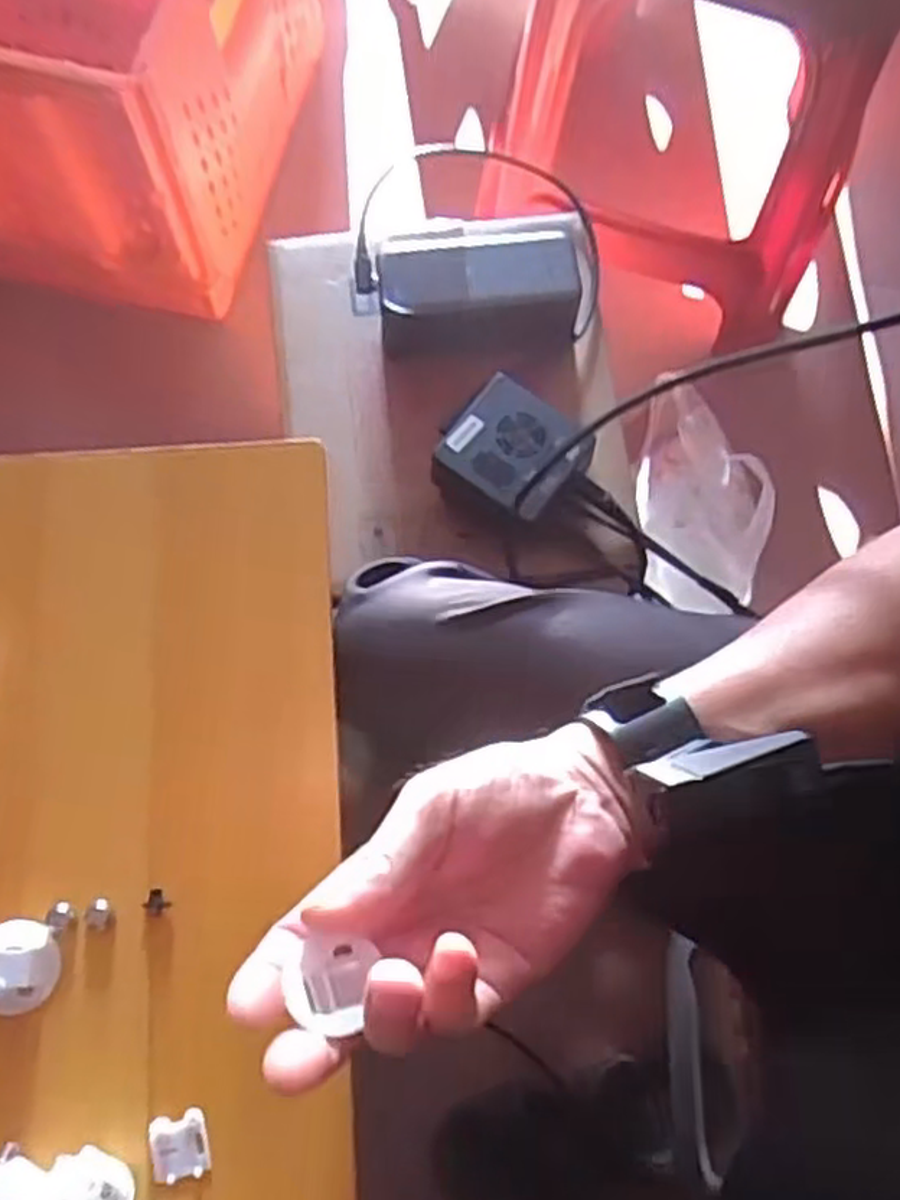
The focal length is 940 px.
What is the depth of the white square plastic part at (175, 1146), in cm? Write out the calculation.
Endpoints: (186, 1109), (186, 1181)
True size ≈ 2.7 cm
Size in pixels = 1181 - 1109 = 72 px
Depth = focal length · true size / size in pixels = 940 · 2.7 / 72 = 35.2 cm
